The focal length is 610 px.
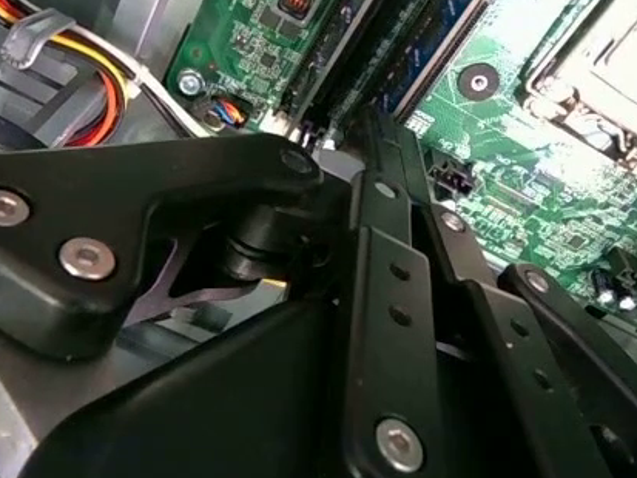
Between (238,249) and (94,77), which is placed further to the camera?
(94,77)

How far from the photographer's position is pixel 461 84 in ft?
0.574

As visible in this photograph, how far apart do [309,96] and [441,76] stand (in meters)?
0.042

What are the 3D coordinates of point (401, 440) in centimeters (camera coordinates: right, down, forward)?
(0.9, 2.1, 6.5)

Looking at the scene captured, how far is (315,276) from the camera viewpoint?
0.107 metres

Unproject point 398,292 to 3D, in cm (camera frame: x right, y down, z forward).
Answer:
(1.2, 0.8, 8.8)

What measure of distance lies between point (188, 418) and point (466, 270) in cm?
6.2

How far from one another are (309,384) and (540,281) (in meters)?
0.063

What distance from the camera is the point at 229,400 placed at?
0.069 m

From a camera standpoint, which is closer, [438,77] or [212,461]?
[212,461]

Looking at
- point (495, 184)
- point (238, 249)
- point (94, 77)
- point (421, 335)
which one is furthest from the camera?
point (495, 184)

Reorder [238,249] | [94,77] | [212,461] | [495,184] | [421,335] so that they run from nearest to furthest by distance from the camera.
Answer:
1. [212,461]
2. [421,335]
3. [238,249]
4. [94,77]
5. [495,184]

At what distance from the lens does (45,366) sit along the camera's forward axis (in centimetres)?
7.2

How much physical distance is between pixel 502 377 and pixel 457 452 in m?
0.012

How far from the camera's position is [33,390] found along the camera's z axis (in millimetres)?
69

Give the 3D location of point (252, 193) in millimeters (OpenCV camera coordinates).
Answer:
(-11, -8, 104)

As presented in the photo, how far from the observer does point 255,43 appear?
0.564 ft

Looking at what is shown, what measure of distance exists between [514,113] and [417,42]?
0.039 metres

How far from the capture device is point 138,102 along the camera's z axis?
195 mm

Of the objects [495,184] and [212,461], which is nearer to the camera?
[212,461]

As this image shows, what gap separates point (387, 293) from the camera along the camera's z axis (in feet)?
0.283

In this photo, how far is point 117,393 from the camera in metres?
0.066

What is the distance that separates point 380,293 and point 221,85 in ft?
0.379
